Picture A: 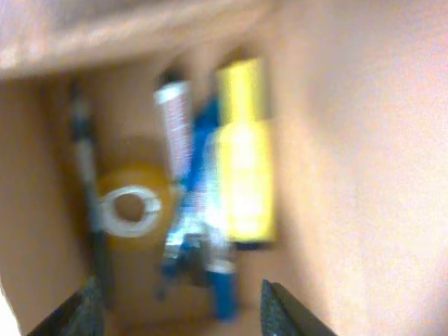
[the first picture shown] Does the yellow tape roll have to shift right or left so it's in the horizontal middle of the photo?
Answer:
Right
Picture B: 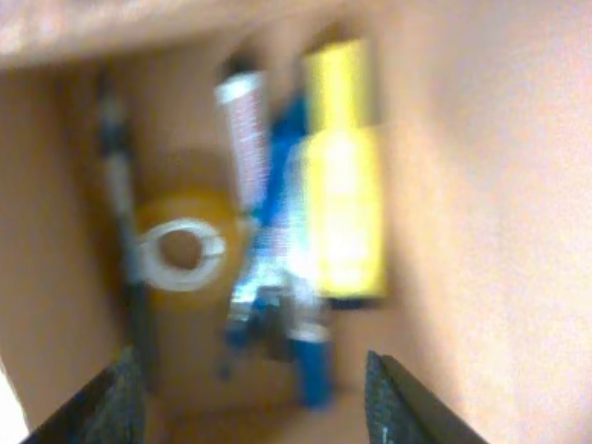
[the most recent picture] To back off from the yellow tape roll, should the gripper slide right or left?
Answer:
Right
